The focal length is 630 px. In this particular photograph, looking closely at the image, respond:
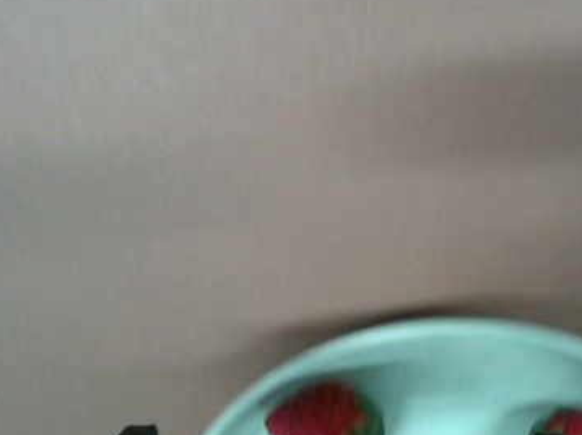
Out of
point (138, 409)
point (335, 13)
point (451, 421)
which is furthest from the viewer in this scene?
point (138, 409)

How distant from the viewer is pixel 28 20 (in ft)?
0.682

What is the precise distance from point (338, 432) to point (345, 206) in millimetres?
72

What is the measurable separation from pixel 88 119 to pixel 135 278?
5.5 centimetres

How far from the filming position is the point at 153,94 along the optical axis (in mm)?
206

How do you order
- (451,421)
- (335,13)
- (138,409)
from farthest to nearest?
(138,409), (451,421), (335,13)

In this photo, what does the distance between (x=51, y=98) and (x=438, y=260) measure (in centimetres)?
13.4

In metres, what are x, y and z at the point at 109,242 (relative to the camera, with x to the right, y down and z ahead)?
(-0.060, 0.009, 0.223)

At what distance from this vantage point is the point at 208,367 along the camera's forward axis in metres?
0.228

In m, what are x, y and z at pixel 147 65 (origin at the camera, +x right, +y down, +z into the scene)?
(-0.044, -0.047, 0.204)

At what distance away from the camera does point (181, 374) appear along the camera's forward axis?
0.758 feet

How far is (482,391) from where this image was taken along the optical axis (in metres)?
0.205

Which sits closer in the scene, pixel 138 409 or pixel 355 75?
pixel 355 75

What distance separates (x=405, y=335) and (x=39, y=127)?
0.135 meters

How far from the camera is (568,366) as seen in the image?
0.188 m

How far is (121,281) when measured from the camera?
0.226 metres

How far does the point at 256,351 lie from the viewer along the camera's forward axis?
22.3 centimetres

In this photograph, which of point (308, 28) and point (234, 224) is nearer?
point (308, 28)

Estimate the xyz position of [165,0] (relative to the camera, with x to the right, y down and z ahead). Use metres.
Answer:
(-0.037, -0.065, 0.198)

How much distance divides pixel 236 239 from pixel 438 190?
6.8 cm

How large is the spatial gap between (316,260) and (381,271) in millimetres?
22

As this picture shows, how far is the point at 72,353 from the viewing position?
237 millimetres

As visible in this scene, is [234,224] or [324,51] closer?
[324,51]
